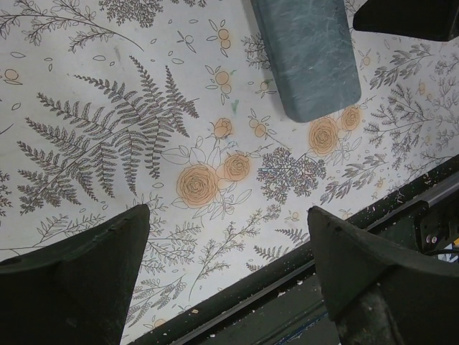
Prompt: How far must you still advance to be level with the teal case @ (308, 57) (inches)? Tell me briefly.
Response: 5.8 inches more.

Prompt: Could you tell me how far to the left or right the black base rail @ (300, 300) is from the fingers (inches)? Tell me briefly.
Response: That's 3.3 inches to the right.

Prompt: Horizontal alignment with the teal case @ (308, 57) requires moving which way, left or right? Tell me briefly.
Response: right

Prompt: How far does the TCP still need to travel forward to reach the level of the black base rail @ (300, 300) (inches)? Tell me briefly.
Response: 0.8 inches in the pointing direction.

